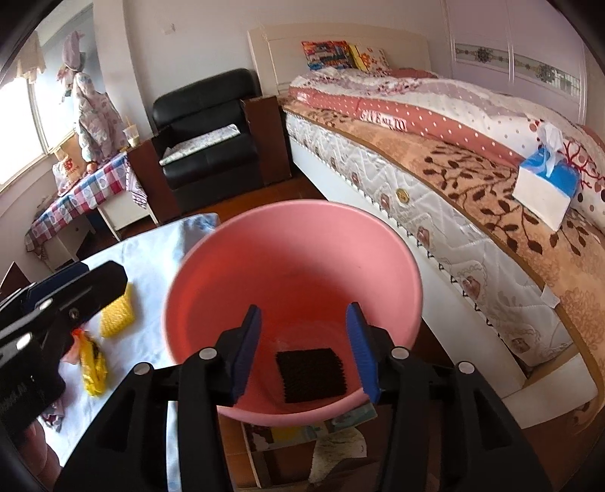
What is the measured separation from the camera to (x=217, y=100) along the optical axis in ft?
4.47

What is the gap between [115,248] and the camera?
0.31m

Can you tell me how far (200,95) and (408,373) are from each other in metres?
1.87

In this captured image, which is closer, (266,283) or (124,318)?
(124,318)

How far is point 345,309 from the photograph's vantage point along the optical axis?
1.092ft

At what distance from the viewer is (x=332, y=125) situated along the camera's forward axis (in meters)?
0.68

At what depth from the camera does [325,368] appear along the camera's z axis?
30.9cm

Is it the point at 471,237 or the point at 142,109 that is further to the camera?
the point at 142,109

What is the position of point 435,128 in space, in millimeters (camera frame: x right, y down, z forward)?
(276, -253, 384)

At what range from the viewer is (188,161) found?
1.11 meters

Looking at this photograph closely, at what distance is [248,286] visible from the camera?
0.29 meters

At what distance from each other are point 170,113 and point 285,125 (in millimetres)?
916

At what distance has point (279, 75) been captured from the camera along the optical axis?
55.83 inches

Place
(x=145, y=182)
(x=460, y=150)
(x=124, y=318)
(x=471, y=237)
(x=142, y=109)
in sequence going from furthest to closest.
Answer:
(x=142, y=109)
(x=145, y=182)
(x=460, y=150)
(x=471, y=237)
(x=124, y=318)

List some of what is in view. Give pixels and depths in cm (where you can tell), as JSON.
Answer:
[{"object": "tissue box", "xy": [544, 189]}, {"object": "pink basin", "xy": [378, 242], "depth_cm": 22.4}, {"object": "yellow wrapper", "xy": [92, 363]}, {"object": "yellow foam net", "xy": [117, 314]}, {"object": "black foam net", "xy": [309, 372]}]

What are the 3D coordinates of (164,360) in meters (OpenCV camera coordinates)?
(-0.133, 0.106, 0.175)

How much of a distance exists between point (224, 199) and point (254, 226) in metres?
1.19

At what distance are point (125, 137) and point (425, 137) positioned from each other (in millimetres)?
1929
